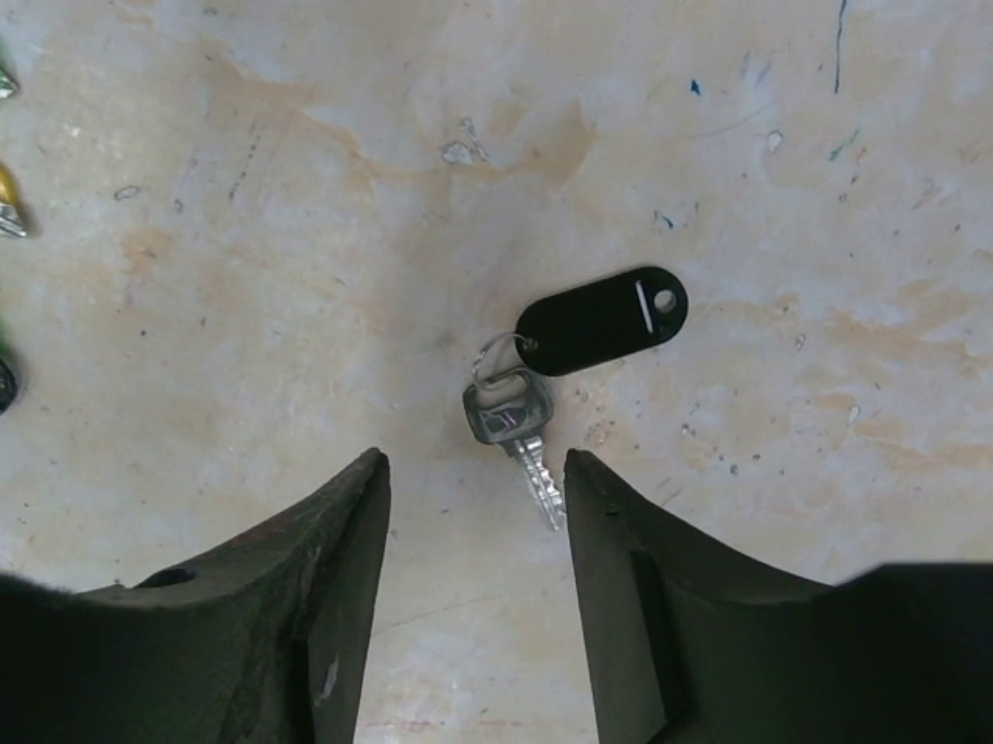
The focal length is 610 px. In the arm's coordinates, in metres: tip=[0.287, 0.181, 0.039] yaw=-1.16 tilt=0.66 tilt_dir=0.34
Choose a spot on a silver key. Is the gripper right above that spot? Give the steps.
Silver key: pixel (508, 409)
Where the gripper would land: (477, 427)
Error right in the picture ~ 0.009 m
Error up in the picture ~ 0.006 m
Picture right, in the arm's axes = (cos(yaw), sin(yaw)) = (cos(-1.16), sin(-1.16)) = (0.399, -0.917)
Picture up, in the arm's axes = (-sin(yaw), cos(yaw)) = (0.917, 0.399)
Move = error right * picture right + error up * picture up = 0.009 * (0.399, -0.917) + 0.006 * (0.917, 0.399) = (0.009, -0.006) m
Target = tip + move = (0.287, 0.181) + (0.009, -0.006) = (0.296, 0.175) m
Length of the move = sqrt(0.009**2 + (-0.006)**2) = 0.011 m
Lined up (within 0.02 m)? 0.011 < 0.02, so yes
